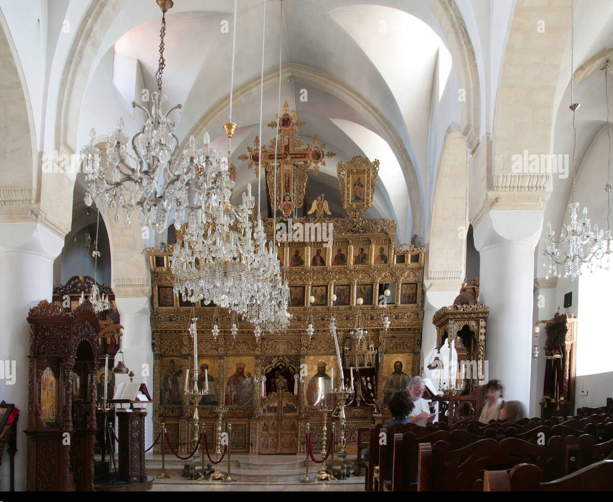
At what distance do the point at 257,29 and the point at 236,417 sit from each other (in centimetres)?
821

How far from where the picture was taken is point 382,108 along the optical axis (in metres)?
13.5

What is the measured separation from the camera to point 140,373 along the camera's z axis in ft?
43.5

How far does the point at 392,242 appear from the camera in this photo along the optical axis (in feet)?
43.9

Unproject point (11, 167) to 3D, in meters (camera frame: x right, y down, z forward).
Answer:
(-3.76, -1.06, 7.99)

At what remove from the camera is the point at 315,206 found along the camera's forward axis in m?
13.4

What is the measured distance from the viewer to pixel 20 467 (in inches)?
292

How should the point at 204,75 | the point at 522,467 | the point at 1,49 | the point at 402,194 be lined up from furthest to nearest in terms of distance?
the point at 402,194
the point at 204,75
the point at 1,49
the point at 522,467

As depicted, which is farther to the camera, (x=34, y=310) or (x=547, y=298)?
(x=547, y=298)

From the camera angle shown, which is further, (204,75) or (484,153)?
(204,75)

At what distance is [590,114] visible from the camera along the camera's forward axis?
11.5 m

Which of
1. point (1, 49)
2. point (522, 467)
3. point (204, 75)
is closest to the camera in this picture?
point (522, 467)

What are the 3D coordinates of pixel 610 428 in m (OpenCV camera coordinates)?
(1.99, 1.16, 4.10)

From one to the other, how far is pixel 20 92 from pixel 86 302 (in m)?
2.74

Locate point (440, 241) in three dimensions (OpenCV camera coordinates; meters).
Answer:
(2.71, -0.19, 12.71)

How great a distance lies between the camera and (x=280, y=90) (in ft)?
47.9

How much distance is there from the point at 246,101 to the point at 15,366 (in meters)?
8.69

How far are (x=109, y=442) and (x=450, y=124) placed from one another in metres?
7.24

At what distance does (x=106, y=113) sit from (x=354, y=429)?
807 centimetres

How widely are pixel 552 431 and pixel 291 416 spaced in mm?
10457

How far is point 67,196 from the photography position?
866cm

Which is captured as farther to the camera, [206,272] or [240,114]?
[240,114]

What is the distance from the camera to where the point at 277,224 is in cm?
1336
